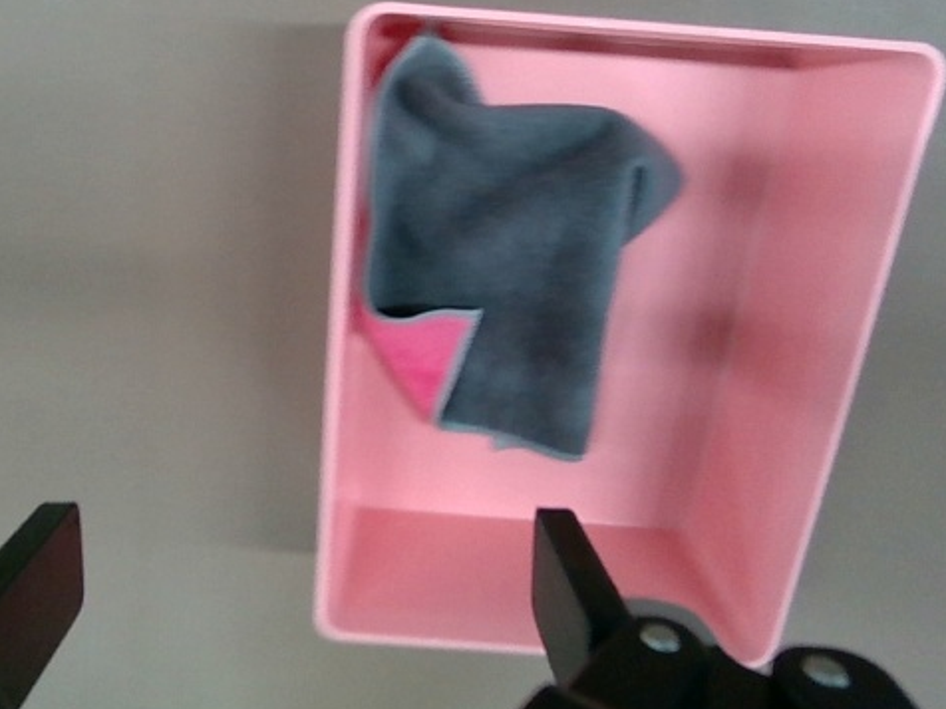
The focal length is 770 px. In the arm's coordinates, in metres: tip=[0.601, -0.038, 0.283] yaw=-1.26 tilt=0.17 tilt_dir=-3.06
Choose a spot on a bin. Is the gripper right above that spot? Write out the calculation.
Bin: pixel (857, 342)
Going straight down, the gripper lands at: (354, 255)
Error right in the picture ≈ 0.229 m
Error up in the picture ≈ -0.039 m
Picture right, in the arm's axes = (cos(yaw), sin(yaw)) = (cos(-1.26), sin(-1.26)) = (0.306, -0.952)
Picture up, in the arm's axes = (-sin(yaw), cos(yaw)) = (0.952, 0.306)
Move = error right * picture right + error up * picture up = 0.229 * (0.306, -0.952) + (-0.039) * (0.952, 0.306) = (0.033, -0.230) m
Target = tip + move = (0.601, -0.038) + (0.033, -0.230) = (0.634, -0.268) m
Distance to move = sqrt(0.033^2 + (-0.230)^2) = 0.232 m
Lined up (within 0.02 m)? 0.232 >= 0.02, so no
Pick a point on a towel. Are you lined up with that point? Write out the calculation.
Towel: pixel (511, 263)
Going straight down, the gripper lands at: (354, 255)
Error right in the picture ≈ 0.083 m
Error up in the picture ≈ -0.025 m
Picture right, in the arm's axes = (cos(yaw), sin(yaw)) = (cos(-1.26), sin(-1.26)) = (0.306, -0.952)
Picture up, in the arm's axes = (-sin(yaw), cos(yaw)) = (0.952, 0.306)
Move = error right * picture right + error up * picture up = 0.083 * (0.306, -0.952) + (-0.025) * (0.952, 0.306) = (0.002, -0.087) m
Target = tip + move = (0.601, -0.038) + (0.002, -0.087) = (0.603, -0.125) m
Distance to move = sqrt(0.002^2 + (-0.087)^2) = 0.087 m
Lined up (within 0.02 m)? 0.087 >= 0.02, so no
